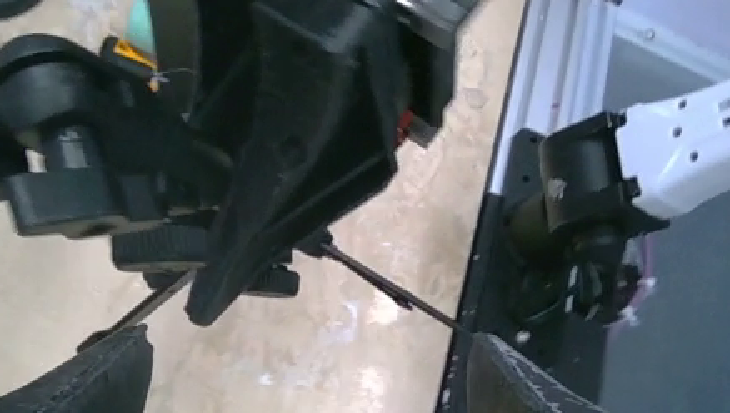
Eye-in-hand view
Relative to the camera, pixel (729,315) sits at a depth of 62.8cm.
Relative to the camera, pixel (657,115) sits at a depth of 43.6cm.
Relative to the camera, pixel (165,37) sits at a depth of 17.7cm.
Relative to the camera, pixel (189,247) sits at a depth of 16.0cm.
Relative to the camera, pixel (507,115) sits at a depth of 63.1cm.
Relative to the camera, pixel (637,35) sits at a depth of 72.7cm.
